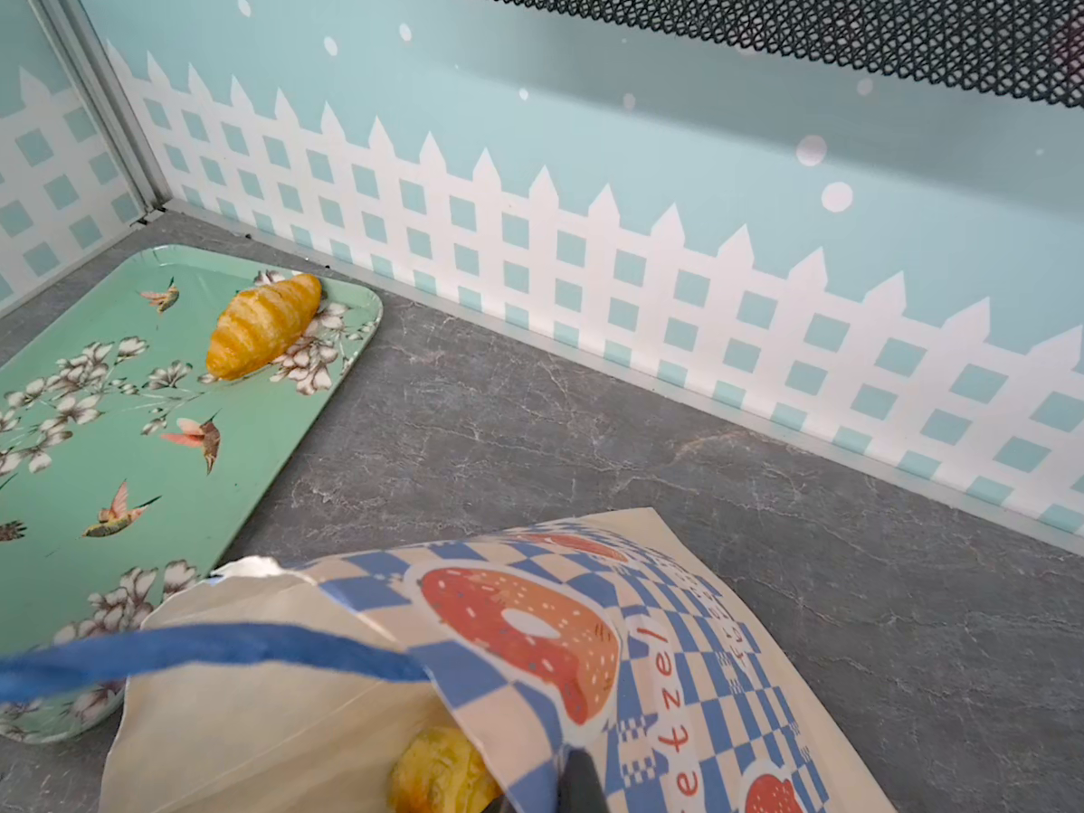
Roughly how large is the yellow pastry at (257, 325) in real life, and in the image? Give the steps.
True size ≈ 13.6 cm
Endpoints: (208, 370), (312, 276)
Size in pixels = √((312 − 208)² + (370 − 276)²) = 140 px
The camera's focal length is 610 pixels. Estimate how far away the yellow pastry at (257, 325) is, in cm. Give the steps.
Distance = focal length × true size / size in pixels = 610 × 13.6 / 140 = 59.3 cm
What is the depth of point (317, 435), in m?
0.551
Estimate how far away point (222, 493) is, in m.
0.507
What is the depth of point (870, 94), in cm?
39.1
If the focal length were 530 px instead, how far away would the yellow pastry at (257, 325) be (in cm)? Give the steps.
Distance = focal length × true size / size in pixels = 530 × 13.6 / 140 = 51.5 cm
